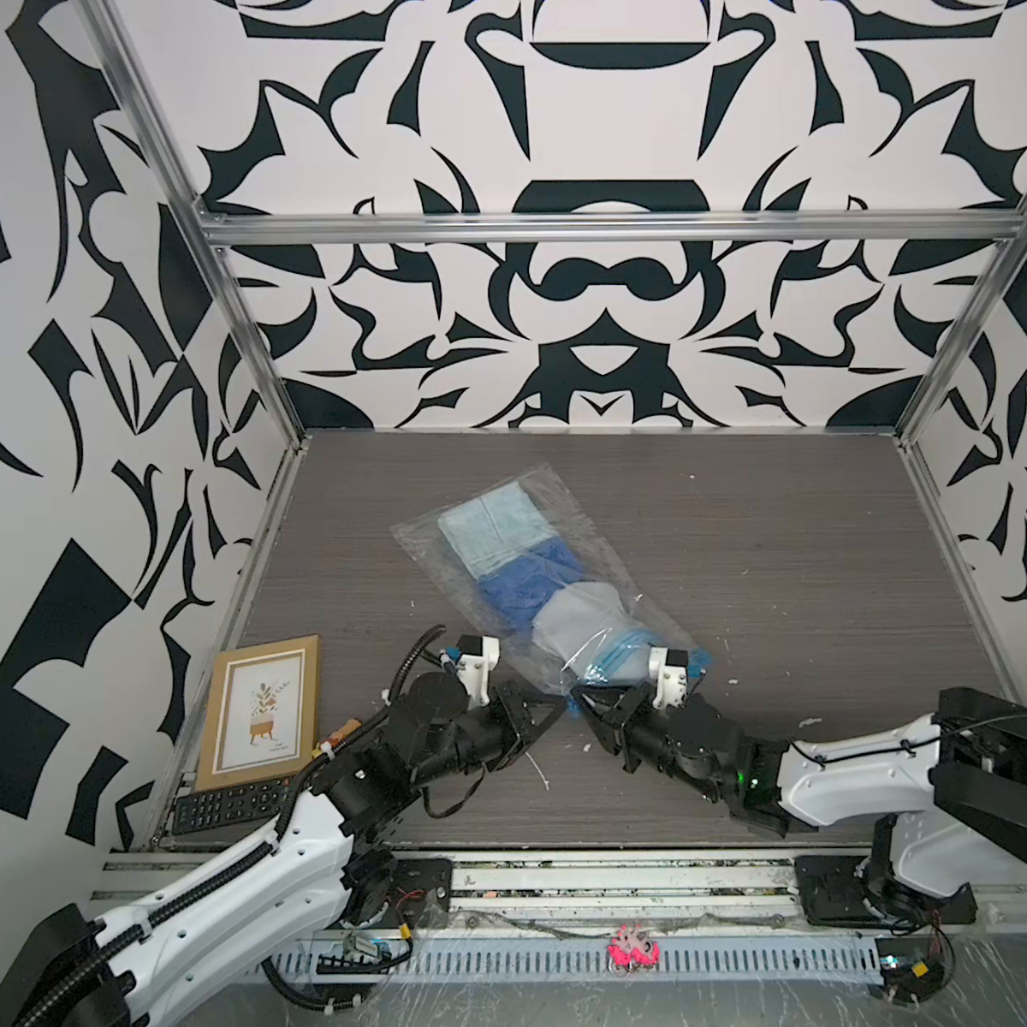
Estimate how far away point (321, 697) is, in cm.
90.0
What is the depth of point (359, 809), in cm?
58.0
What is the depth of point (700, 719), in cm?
63.2
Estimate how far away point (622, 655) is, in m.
0.79
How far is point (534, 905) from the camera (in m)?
0.75
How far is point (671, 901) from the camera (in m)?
0.75
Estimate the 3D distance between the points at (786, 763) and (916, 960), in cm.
32.8
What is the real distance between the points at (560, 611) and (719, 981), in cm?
45.8
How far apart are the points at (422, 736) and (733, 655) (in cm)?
51.6
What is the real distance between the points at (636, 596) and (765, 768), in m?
0.36
